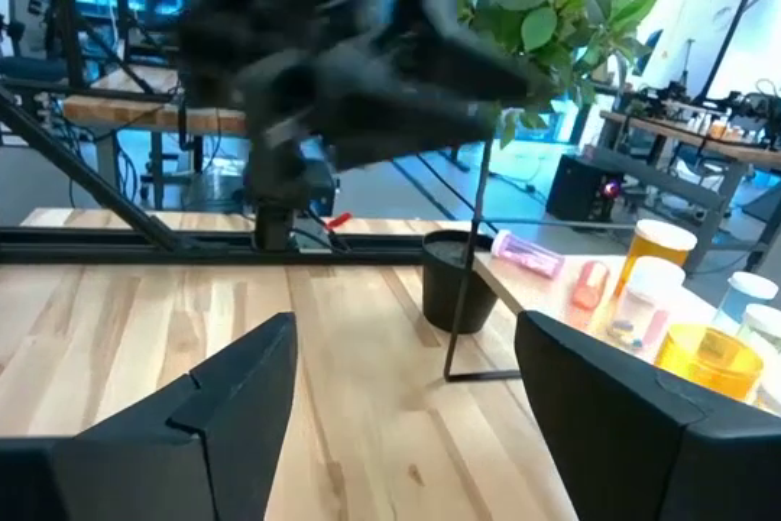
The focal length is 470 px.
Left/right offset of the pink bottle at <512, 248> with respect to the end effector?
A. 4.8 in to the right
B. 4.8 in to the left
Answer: A
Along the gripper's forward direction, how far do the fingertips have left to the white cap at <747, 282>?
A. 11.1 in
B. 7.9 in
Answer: B
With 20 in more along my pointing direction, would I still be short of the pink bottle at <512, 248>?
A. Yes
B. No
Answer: B
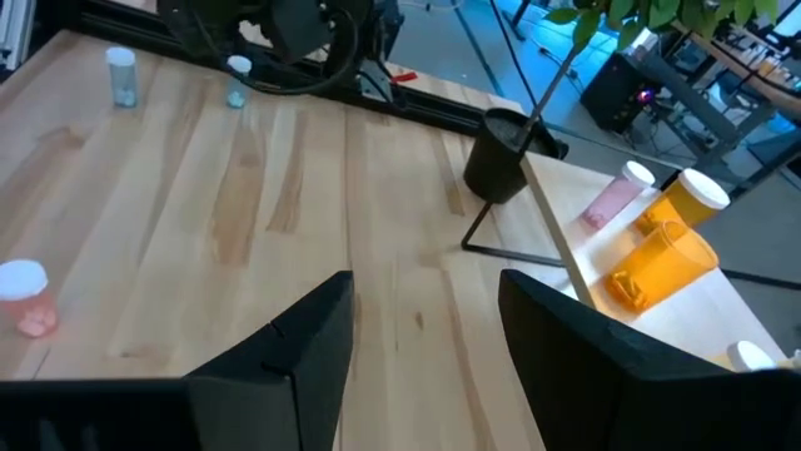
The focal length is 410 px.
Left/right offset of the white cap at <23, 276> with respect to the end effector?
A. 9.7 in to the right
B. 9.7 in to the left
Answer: B
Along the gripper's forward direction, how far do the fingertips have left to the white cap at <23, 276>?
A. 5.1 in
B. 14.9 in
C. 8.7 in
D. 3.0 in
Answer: A
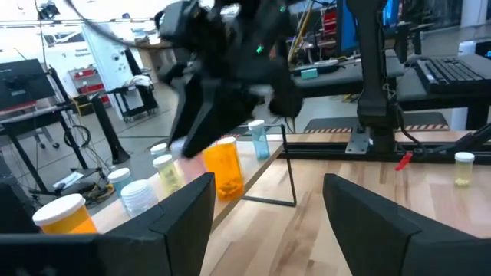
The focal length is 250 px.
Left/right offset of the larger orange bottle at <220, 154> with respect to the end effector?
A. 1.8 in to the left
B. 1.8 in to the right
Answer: A
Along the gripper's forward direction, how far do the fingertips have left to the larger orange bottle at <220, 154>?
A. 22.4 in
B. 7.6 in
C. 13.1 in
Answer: B
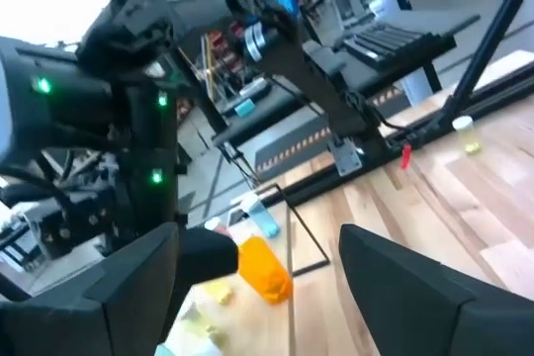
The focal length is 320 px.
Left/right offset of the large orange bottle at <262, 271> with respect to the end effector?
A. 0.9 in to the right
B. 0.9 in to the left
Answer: A
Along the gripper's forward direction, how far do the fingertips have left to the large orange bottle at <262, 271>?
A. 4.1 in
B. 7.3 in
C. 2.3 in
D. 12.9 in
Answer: B
